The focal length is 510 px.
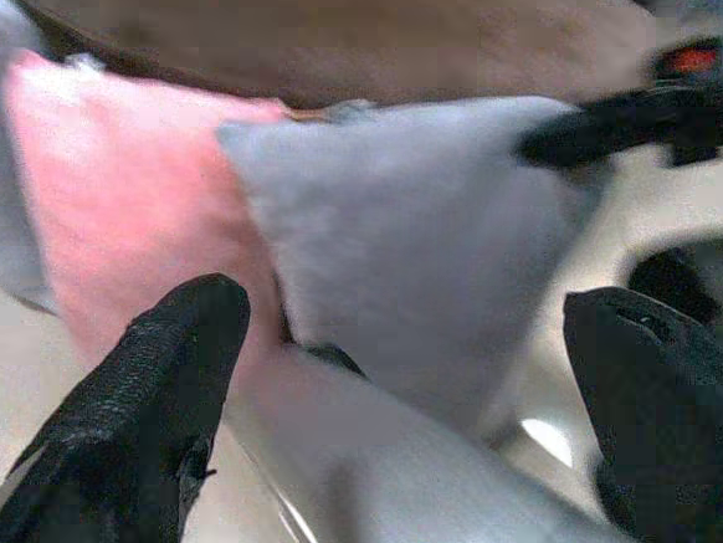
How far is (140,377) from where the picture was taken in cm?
6.5

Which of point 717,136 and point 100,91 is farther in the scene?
point 100,91

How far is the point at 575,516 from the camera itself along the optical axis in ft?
0.53

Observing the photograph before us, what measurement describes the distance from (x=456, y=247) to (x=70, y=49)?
1.377ft

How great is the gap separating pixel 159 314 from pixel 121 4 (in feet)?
1.55

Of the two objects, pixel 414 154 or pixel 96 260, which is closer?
pixel 414 154

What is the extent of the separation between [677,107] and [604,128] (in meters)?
0.04

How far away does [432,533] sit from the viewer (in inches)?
6.27

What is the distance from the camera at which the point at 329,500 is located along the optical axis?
191mm

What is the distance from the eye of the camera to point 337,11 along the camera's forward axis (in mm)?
412

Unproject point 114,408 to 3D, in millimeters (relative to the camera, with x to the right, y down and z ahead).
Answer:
(-29, 16, 61)

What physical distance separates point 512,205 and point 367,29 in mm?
188

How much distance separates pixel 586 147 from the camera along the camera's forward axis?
31.0cm

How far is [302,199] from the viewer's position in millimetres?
354

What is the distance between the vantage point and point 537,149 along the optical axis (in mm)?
329

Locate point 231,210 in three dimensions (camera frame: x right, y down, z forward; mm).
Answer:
(-104, -49, 406)

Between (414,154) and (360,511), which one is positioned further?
(414,154)

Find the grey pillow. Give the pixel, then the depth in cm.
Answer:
(408, 229), 36.6 cm
